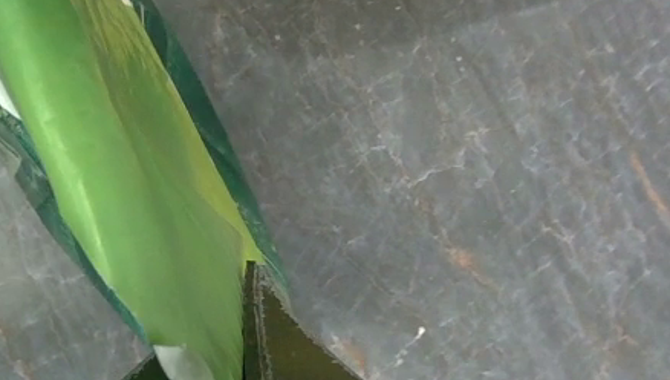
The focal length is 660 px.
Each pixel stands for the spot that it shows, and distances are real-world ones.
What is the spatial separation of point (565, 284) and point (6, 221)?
14.94 inches

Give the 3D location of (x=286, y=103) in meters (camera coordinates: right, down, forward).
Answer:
(-0.031, -0.054, 0.411)

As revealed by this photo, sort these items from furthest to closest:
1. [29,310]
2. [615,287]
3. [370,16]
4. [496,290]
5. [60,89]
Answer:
[615,287] > [496,290] > [370,16] > [29,310] > [60,89]

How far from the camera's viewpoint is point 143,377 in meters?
0.084

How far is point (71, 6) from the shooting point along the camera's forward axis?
77 mm

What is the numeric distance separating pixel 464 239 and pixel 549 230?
7.2cm

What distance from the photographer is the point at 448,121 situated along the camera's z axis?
0.460 metres

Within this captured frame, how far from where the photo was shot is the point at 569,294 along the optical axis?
497 millimetres

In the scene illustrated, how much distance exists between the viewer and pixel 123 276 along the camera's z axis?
6.7 cm

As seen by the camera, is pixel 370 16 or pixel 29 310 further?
pixel 370 16

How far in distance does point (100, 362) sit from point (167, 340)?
0.319 meters

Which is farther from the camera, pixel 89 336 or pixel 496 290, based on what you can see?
pixel 496 290

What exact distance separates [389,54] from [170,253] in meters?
0.382

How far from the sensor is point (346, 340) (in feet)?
1.384

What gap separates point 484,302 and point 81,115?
425 mm

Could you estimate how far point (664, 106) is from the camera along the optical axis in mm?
541

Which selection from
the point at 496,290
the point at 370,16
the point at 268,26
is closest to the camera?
the point at 268,26

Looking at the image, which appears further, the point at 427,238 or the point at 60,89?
the point at 427,238

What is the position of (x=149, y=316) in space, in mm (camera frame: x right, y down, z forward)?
(-20, 14, 69)

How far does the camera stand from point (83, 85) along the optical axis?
7.2cm

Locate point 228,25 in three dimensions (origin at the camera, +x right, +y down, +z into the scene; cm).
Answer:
(-6.5, -10.0, 39.7)

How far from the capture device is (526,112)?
19.19 inches
